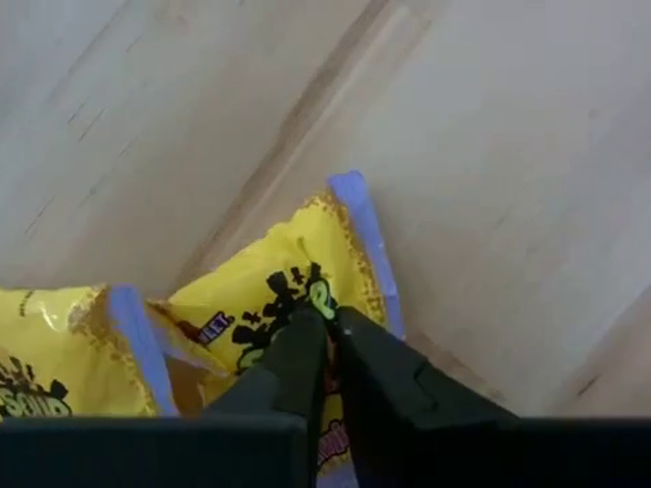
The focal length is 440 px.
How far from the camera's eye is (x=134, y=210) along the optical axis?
0.115 metres

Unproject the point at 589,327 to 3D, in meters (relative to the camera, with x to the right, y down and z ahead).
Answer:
(0.070, 0.022, 0.123)

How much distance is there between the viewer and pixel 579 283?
122 millimetres

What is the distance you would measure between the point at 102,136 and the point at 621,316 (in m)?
0.147

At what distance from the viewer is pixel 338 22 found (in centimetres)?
11.4

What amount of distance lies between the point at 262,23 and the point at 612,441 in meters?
0.113

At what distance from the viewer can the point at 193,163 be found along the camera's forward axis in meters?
0.115

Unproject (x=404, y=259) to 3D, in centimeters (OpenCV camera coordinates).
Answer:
(2.1, 0.4, 11.9)

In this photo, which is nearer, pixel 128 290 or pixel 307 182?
pixel 128 290

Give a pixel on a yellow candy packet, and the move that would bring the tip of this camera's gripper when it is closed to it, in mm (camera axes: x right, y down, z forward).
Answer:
(273, 293), offset (-13, -9, -8)

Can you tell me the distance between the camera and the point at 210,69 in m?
0.113

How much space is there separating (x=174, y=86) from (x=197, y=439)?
0.102 meters

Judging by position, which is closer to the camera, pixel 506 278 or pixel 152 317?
pixel 152 317

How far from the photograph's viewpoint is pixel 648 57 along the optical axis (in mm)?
118

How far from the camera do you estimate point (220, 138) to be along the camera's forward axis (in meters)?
0.115

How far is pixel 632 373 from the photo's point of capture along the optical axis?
124 mm

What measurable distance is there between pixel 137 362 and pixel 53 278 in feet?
0.139
